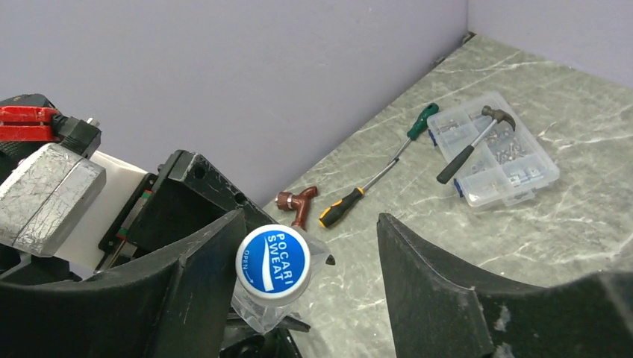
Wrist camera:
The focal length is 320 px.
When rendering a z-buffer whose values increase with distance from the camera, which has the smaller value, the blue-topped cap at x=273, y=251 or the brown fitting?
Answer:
the blue-topped cap
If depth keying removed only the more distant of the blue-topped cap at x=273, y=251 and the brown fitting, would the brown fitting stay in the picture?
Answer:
no
